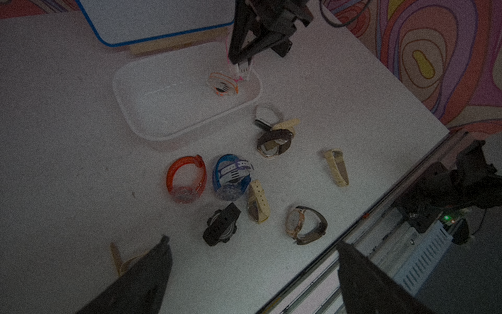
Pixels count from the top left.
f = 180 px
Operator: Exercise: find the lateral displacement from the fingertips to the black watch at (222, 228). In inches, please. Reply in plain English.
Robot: The sideways correction needed to align the end effector with the black watch at (222, 228) is 1.6 inches to the left.
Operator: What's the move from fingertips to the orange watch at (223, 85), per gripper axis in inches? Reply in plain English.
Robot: Relative to the gripper's fingertips, the orange watch at (223, 85) is positioned 2.5 inches to the left, 1.5 inches up and 13.8 inches forward.
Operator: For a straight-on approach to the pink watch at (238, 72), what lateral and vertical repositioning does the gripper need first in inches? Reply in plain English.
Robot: Along its own axes, the gripper should go toward the pink watch at (238, 72) by 0.7 inches to the left and 2.8 inches up.
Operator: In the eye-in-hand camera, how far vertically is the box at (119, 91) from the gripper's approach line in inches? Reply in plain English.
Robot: In the gripper frame, the box at (119, 91)'s up/down displacement from the approach line is 1.7 inches up.
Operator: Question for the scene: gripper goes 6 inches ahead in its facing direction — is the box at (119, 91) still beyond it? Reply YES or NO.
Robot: YES
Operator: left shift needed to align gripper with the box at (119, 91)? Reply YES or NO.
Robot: YES
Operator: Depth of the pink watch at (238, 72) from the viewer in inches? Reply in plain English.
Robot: The distance from the camera to the pink watch at (238, 72) is 9.9 inches.
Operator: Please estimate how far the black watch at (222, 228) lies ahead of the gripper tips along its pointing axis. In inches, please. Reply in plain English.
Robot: To be level with the black watch at (222, 228), the gripper must still advance 4.1 inches.
